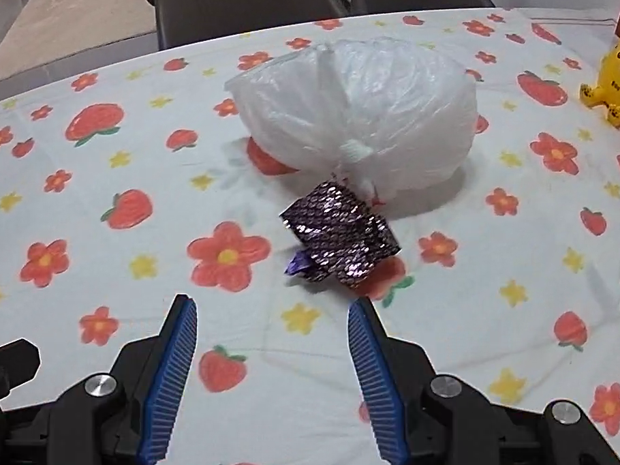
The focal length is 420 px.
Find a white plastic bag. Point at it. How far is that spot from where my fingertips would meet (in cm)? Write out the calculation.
Where the fingertips would meet: pixel (275, 318), depth ≈ 12.9 cm
White plastic bag: pixel (383, 113), depth ≈ 29.9 cm
Ahead = object depth - fingertip depth = 29.9 - 12.9 = 17.0 cm
Right of the fingertips ≈ 8.2 cm
Down from the fingertips ≈ -10.2 cm
Straight-line distance = sqrt(ahead^2 + right^2 + down^2) = sqrt(17.0^2 + 8.2^2 + (-10.2)^2) = 21.5 cm
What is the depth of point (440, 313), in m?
0.295
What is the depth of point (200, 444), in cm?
24.6
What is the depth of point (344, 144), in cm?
31.0
